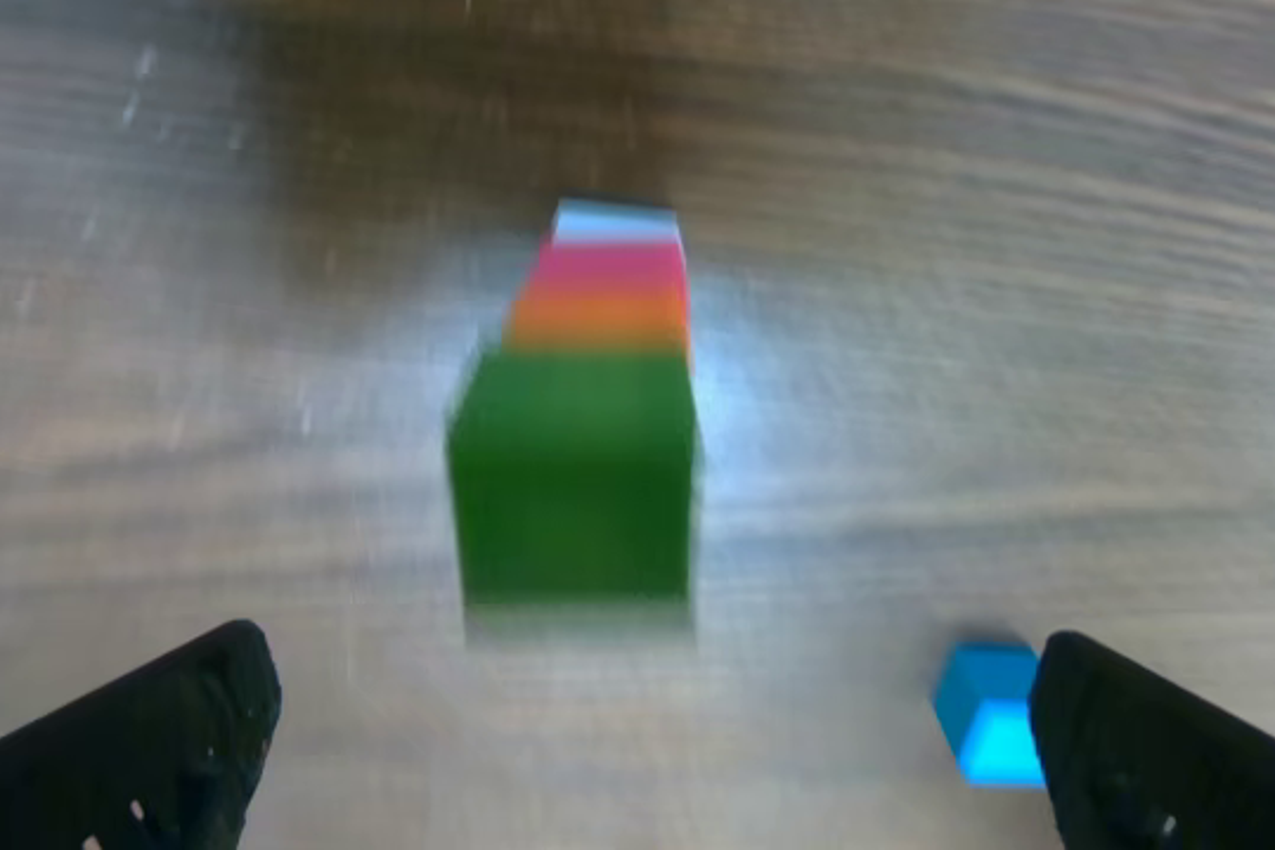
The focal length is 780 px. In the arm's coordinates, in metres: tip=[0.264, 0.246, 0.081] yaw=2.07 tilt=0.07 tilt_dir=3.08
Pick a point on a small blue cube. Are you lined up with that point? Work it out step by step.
Small blue cube: pixel (985, 706)
Where the gripper would land: (642, 391)
Gap right in the picture ~ 0.095 m
Gap up in the picture ~ -0.086 m
Picture right, in the arm's axes = (cos(yaw), sin(yaw)) = (cos(2.07), sin(2.07)) = (-0.479, 0.878)
Picture up, in the arm's axes = (-sin(yaw), cos(yaw)) = (-0.878, -0.479)
Move = gap right * picture right + gap up * picture up = 0.095 * (-0.479, 0.878) + (-0.086) * (-0.878, -0.479) = (0.030, 0.125) m
Goal = tip + move = (0.264, 0.246) + (0.030, 0.125) = (0.294, 0.371) m
Distance to move = sqrt(0.030**2 + 0.125**2) = 0.129 m
Lined up (within 0.02 m)? 0.129 >= 0.02, so no
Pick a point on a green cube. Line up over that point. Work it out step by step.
Green cube: pixel (575, 481)
Where the gripper would land: (642, 391)
Gap right in the picture ~ -0.008 m
Gap up in the picture ~ 0.031 m (measured parallel to the ground, though from here the point appears below the landing spot)
Picture right, in the arm's axes = (cos(yaw), sin(yaw)) = (cos(2.07), sin(2.07)) = (-0.479, 0.878)
Picture up, in the arm's axes = (-sin(yaw), cos(yaw)) = (-0.878, -0.479)
Move = gap right * picture right + gap up * picture up = -0.008 * (-0.479, 0.878) + 0.031 * (-0.878, -0.479) = (-0.023, -0.022) m
Goal = tip + move = (0.264, 0.246) + (-0.023, -0.022) = (0.241, 0.224) m
Distance to move = sqrt((-0.023)**2 + (-0.022)**2) = 0.032 m
Lined up before the move (within 0.02 m)? 0.032 >= 0.02, so no
